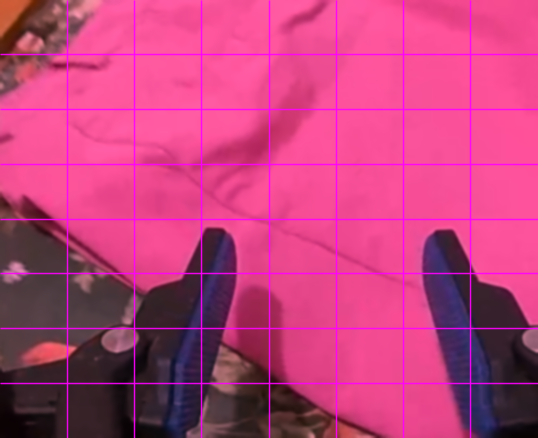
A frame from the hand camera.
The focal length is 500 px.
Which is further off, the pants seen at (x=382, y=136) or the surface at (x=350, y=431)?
The pants seen at (x=382, y=136).

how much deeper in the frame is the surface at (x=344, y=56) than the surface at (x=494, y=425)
0.17 meters.

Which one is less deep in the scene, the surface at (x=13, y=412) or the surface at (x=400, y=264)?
The surface at (x=13, y=412).

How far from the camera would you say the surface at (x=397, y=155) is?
0.19 meters.

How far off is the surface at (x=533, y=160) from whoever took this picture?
0.18 meters.

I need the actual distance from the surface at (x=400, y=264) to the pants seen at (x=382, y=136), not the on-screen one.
0.06 meters.

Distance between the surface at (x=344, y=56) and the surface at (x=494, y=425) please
0.20 meters.

